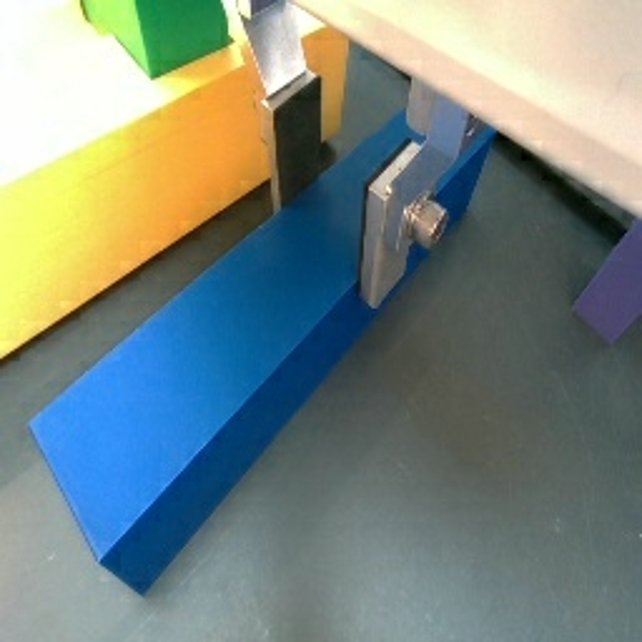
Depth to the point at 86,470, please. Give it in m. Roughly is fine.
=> 0.10
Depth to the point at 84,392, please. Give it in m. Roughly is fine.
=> 0.11
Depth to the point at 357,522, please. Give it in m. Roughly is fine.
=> 0.13
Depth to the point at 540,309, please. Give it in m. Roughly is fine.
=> 0.18
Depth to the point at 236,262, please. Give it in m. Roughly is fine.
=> 0.13
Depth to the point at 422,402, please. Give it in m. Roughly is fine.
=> 0.16
